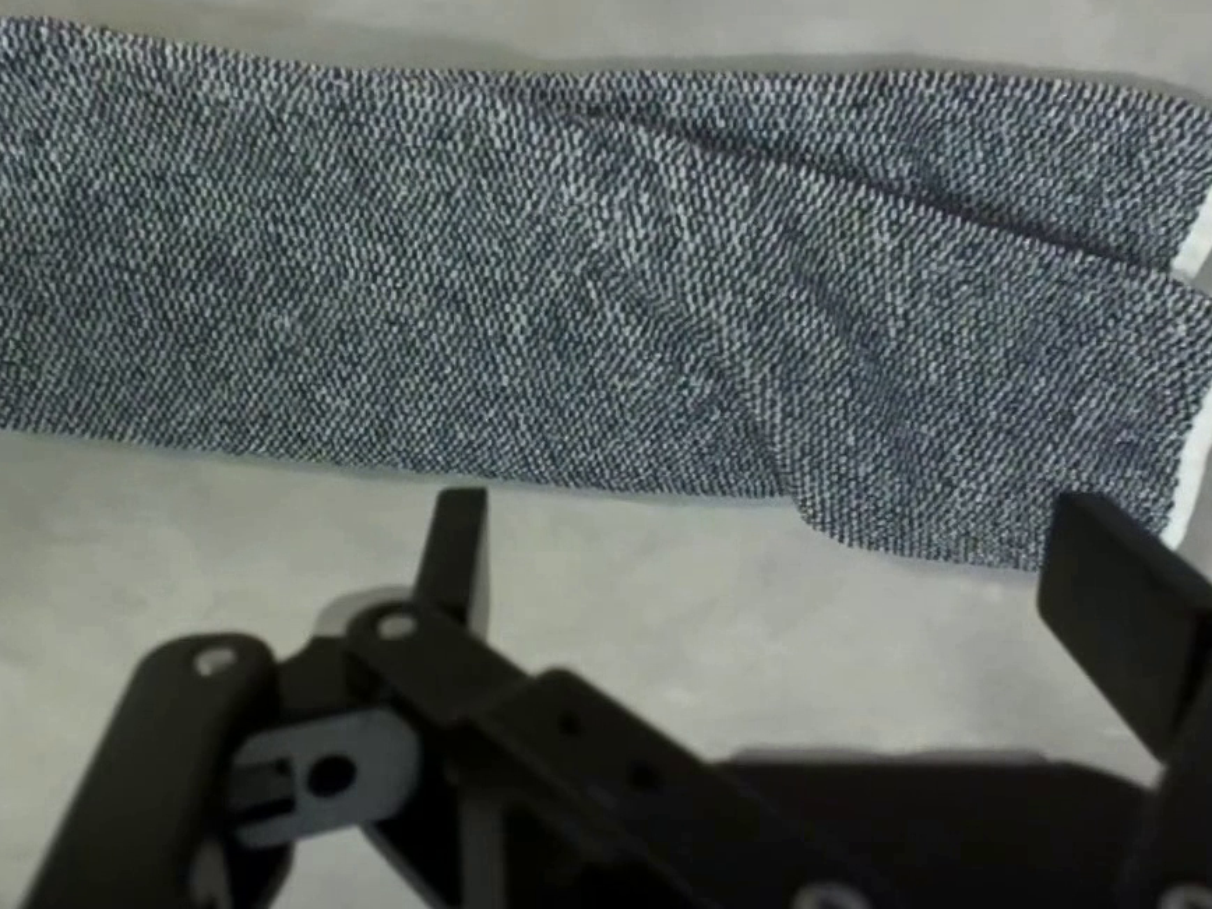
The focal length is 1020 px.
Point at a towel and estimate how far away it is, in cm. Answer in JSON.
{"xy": [807, 289], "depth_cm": 30.2}
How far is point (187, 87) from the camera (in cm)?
29.9
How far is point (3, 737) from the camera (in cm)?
44.2
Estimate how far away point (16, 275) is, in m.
0.32
